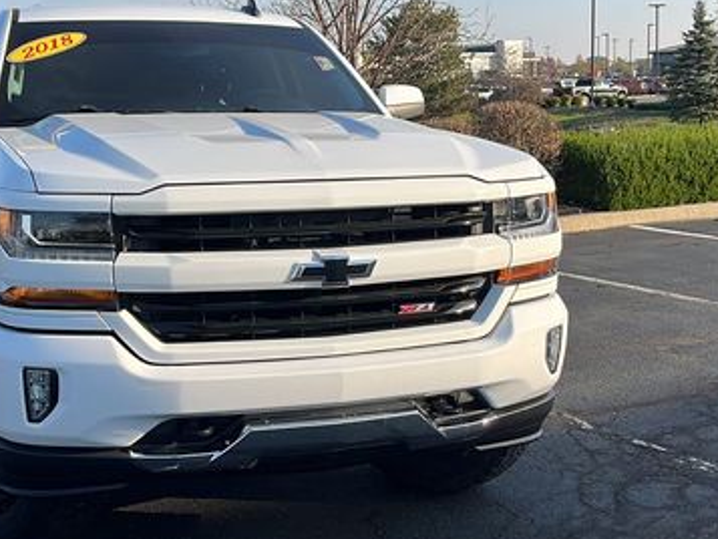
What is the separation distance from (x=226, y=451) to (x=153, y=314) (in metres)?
0.46

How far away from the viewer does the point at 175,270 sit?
294cm

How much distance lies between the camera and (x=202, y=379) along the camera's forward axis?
2928 mm

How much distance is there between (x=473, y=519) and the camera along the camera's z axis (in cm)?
407

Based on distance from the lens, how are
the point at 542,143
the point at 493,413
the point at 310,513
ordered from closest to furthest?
the point at 493,413 → the point at 310,513 → the point at 542,143

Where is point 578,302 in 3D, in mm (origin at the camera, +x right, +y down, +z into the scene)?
(1724, 260, 8196)

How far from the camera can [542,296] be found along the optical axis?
3.63 metres

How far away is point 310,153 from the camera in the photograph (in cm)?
331

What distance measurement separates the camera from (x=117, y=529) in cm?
386

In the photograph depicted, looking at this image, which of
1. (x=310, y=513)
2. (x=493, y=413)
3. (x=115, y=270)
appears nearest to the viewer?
(x=115, y=270)

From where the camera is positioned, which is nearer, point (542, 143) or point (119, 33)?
point (119, 33)

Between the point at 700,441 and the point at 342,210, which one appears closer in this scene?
the point at 342,210

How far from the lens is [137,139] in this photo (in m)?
3.36

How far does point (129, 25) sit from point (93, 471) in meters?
2.49

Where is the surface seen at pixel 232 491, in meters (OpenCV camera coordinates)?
(-0.54, 0.94, 4.25)

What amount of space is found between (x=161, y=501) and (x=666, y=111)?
48684 millimetres

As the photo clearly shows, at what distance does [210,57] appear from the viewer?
15.3ft

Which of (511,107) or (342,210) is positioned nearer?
(342,210)

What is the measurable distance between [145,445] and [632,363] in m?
4.24

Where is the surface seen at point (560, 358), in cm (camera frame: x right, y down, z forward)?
(71, 32, 366)

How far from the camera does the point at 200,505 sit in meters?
4.12

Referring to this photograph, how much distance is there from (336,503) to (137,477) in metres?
1.40

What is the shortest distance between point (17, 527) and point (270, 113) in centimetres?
198
